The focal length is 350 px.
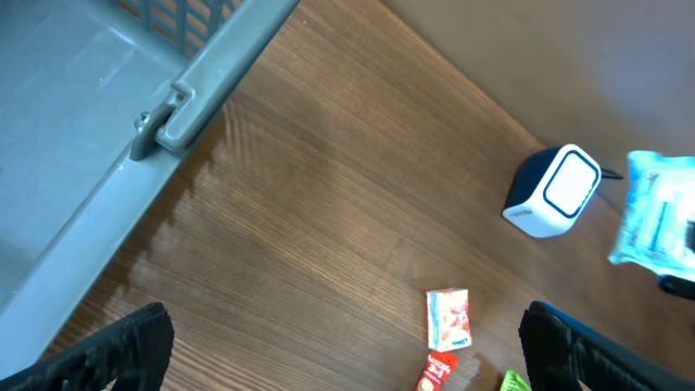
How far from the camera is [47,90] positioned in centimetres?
33.0

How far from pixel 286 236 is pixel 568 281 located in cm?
47.6

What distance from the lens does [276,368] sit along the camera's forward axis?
0.385m

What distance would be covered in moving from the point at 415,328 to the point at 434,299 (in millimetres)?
48

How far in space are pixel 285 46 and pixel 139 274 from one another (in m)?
0.311

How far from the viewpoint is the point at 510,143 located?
0.570m

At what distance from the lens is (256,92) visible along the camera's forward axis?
42.0 centimetres

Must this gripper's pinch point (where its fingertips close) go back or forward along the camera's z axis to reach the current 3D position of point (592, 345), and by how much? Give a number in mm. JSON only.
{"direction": "back", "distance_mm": 27}

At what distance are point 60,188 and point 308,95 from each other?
0.277 m

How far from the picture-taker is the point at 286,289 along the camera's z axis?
1.315 ft

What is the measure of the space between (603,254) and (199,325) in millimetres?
660

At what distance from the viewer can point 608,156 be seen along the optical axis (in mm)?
555

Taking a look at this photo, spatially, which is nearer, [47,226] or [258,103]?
[47,226]

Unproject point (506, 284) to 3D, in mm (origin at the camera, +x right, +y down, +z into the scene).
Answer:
(236, 131, 525)

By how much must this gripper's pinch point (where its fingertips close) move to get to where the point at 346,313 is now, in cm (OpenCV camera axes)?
(-0.1, 10.7, 32.9)

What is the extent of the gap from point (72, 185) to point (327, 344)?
12.17 inches

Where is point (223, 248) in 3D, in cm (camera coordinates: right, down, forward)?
(-13.6, 5.6, 38.1)

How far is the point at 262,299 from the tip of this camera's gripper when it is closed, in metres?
0.319

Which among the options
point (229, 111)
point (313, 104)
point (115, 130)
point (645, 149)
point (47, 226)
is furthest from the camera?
point (645, 149)

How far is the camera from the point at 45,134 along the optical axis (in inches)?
12.77

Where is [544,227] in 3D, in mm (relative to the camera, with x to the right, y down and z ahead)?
(288, 45, 515)

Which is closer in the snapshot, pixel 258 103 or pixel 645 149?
pixel 258 103

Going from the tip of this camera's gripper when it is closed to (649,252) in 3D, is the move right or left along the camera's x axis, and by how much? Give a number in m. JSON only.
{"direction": "right", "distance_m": 0.288}

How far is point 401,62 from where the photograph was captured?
20.01 inches

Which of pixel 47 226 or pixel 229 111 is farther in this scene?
pixel 229 111

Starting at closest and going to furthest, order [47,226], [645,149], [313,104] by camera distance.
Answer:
[47,226], [313,104], [645,149]

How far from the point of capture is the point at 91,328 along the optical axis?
0.327m
